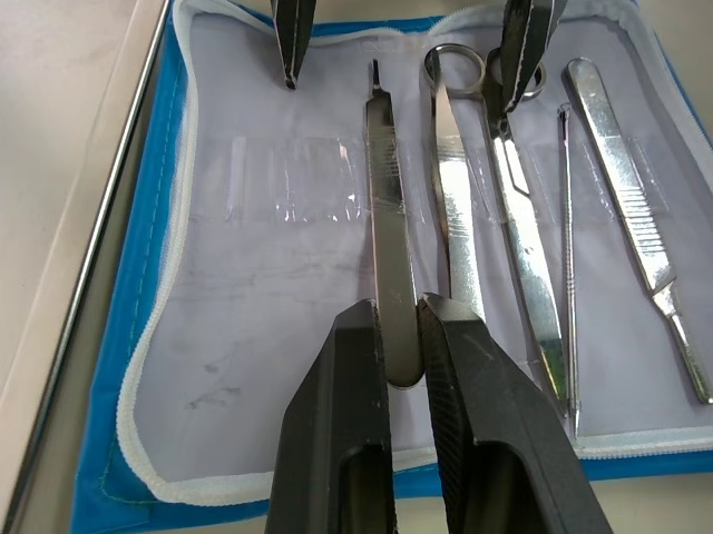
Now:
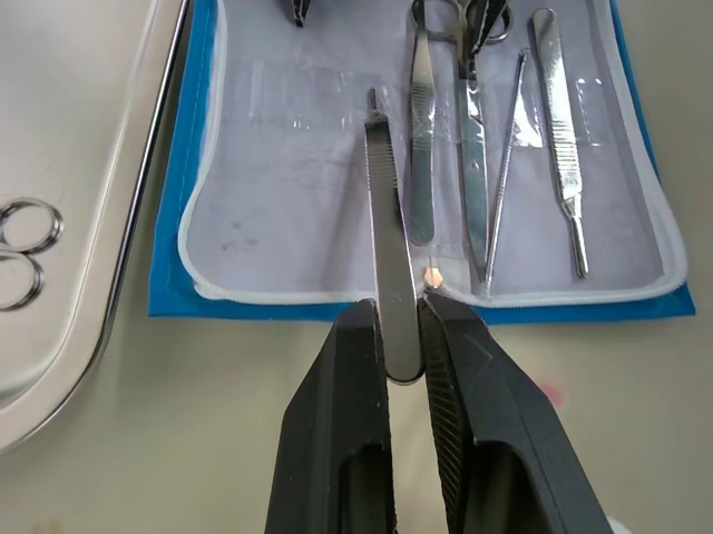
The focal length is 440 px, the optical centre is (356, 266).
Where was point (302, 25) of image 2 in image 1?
[294, 87]
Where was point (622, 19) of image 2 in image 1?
[678, 66]
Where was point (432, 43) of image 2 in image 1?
[454, 102]
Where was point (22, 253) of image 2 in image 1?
out of view
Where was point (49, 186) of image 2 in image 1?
out of view
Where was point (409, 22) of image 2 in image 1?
[422, 80]
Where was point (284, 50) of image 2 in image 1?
[273, 118]
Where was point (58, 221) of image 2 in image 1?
out of view
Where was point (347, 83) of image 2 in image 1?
[354, 155]
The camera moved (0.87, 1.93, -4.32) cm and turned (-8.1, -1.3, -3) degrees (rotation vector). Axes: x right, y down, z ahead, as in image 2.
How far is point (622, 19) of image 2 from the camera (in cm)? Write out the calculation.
Match in image 1: (678, 66)
Lens distortion: small
Without the rotation = (678, 66) rotated by (8.1, 1.3, 3) degrees = (732, 0)
Disparity in x = 732 − 622 = 110 px
Pixels from centre = 732 − 356 = 376 px
Depth = (focal length × move right − pixels from centre × move ahead) ÷ disparity = (440 × 0.87 − 376 × (-4.32)) ÷ 110 = (382.8 − (-1624.32)) ÷ 110 = 2007.12 ÷ 110 = 18.2 cm
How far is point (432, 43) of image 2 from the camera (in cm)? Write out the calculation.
Match in image 1: (454, 102)
Lens distortion: small
Without the rotation = (454, 102) rotated by (8.1, 1.3, 3) degrees = (482, 32)
Disparity in x = 482 − 432 = 50 px
Pixels from centre = 482 − 356 = 126 px
Depth = (focal length × move right − pixels from centre × move ahead) ÷ disparity = (440 × 0.87 − 126 × (-4.32)) ÷ 50 = (382.8 − (-544.32)) ÷ 50 = 927.12 ÷ 50 = 18.5 cm
